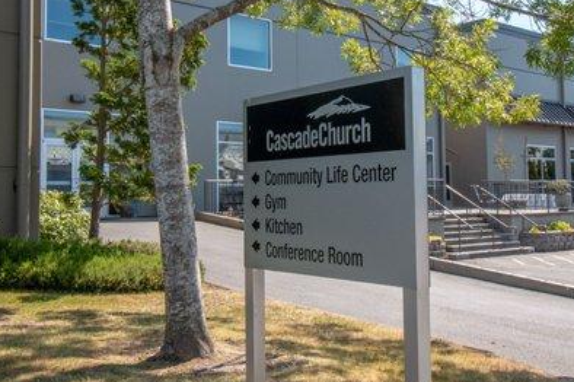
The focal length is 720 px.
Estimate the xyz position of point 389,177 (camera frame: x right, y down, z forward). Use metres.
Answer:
(0.49, -0.07, 3.40)

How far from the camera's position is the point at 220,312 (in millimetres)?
8815

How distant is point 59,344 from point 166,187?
1831mm

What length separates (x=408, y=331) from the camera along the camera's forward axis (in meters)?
3.36

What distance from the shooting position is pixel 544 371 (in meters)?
7.05

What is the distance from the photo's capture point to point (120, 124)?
1300cm

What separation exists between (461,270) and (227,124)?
35.3ft

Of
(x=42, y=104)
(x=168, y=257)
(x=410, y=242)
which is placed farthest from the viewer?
(x=42, y=104)

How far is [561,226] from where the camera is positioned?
21.5 m

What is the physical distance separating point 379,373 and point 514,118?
4.91 m

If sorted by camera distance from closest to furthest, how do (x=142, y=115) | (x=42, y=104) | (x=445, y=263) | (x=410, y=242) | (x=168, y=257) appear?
(x=410, y=242) → (x=168, y=257) → (x=142, y=115) → (x=445, y=263) → (x=42, y=104)

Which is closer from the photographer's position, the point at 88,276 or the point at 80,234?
the point at 88,276

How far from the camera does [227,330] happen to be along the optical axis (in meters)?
7.70

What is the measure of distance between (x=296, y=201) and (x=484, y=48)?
6.81 m

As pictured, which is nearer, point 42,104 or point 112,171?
point 112,171

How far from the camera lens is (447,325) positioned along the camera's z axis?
9356mm

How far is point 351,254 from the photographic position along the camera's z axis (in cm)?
359

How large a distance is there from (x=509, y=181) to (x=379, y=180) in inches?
973

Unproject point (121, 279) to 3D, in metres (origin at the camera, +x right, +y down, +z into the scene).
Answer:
(-2.30, 1.22, 10.09)

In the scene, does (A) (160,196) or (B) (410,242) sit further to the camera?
(A) (160,196)

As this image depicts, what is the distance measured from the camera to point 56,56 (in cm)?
1963

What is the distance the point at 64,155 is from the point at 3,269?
35.2 feet

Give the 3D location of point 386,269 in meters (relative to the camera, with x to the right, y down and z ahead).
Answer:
(0.47, 0.37, 3.40)
